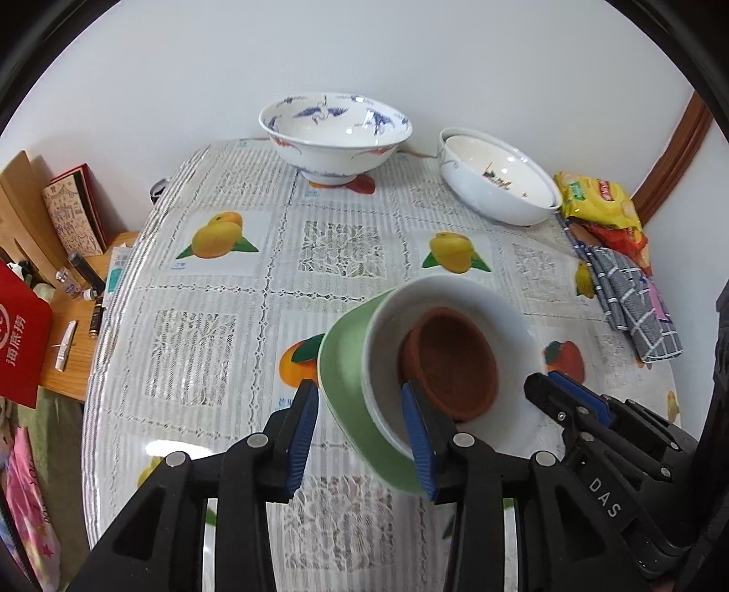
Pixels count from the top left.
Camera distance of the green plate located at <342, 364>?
17.4 centimeters
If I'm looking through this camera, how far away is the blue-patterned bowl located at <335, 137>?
33.6 centimeters
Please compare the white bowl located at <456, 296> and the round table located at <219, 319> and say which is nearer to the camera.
The white bowl
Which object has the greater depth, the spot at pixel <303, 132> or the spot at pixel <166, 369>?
The spot at pixel <303, 132>
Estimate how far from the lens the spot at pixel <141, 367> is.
18.0 centimeters
